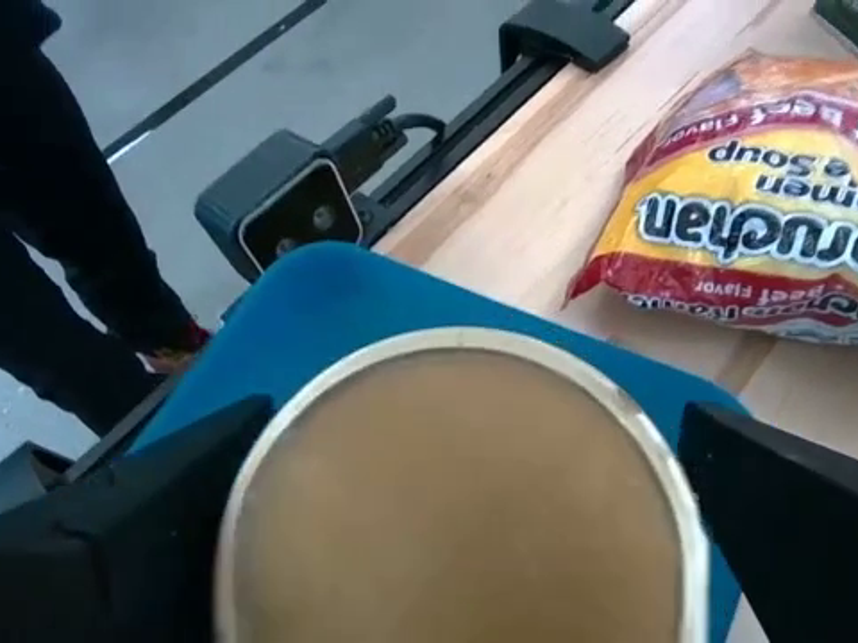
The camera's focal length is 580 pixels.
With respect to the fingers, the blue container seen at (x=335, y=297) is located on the left.
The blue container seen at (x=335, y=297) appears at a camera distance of 14.9 cm.
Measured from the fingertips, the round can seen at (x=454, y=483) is 3.7 cm away.
